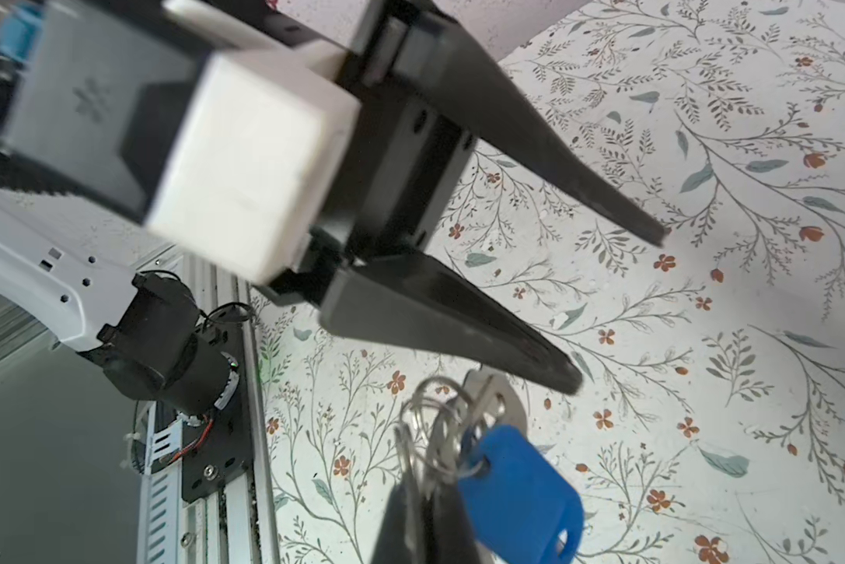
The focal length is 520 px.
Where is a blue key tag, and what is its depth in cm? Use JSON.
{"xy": [523, 507], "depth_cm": 11.0}
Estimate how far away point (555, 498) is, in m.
0.114
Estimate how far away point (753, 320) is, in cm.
37.8
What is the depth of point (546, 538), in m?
0.110
